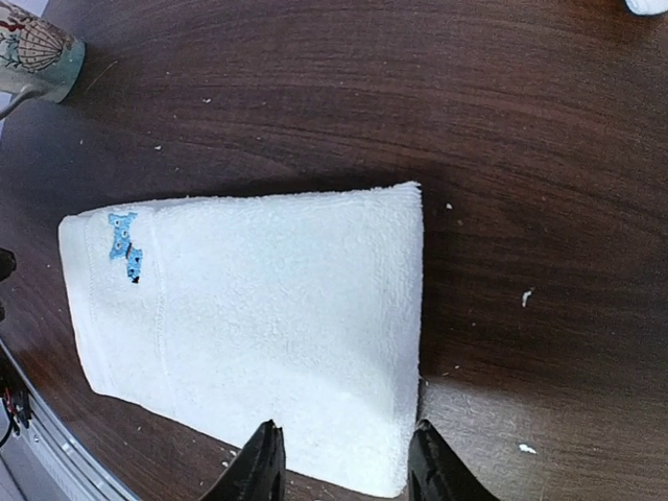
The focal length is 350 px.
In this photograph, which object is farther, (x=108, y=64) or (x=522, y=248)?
(x=108, y=64)

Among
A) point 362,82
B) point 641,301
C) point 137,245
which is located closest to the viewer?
point 641,301

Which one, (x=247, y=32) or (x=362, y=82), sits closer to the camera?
(x=362, y=82)

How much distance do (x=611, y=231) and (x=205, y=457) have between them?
0.823 feet

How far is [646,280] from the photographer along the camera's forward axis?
0.353 ft

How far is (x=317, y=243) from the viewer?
0.441 ft

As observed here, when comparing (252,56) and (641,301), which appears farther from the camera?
(252,56)

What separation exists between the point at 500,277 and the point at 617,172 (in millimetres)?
69

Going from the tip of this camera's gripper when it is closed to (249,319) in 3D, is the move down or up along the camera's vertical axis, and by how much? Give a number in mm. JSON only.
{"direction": "up", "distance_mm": 23}

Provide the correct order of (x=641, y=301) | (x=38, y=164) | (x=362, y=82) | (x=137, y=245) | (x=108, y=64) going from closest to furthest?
(x=641, y=301) → (x=362, y=82) → (x=137, y=245) → (x=108, y=64) → (x=38, y=164)

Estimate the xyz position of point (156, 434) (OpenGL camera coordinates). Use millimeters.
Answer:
(-130, -132, -203)

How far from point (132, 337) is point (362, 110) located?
0.609 ft

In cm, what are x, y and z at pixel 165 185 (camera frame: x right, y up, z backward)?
(-10.7, 3.9, -19.9)

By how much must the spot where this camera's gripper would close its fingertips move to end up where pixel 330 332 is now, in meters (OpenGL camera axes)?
(-0.005, 0.022, -0.044)

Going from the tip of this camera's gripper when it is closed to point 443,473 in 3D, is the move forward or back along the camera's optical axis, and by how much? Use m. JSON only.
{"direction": "back", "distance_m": 0.029}

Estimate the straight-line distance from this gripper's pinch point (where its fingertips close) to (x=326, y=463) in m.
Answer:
0.069

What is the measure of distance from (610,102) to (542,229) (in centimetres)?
6.7

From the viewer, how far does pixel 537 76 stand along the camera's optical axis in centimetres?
12.5

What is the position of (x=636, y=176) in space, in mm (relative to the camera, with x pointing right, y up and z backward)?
(124, 30, -109)

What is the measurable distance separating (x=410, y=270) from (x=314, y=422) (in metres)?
0.081

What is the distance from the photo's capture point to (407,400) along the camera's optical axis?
0.130 m

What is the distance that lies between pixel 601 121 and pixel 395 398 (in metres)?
0.144

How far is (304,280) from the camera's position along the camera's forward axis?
139 millimetres

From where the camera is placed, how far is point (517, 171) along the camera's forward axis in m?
0.130

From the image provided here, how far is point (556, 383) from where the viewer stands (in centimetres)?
12.1

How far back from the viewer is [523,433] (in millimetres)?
124

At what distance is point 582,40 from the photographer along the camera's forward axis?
0.116 meters
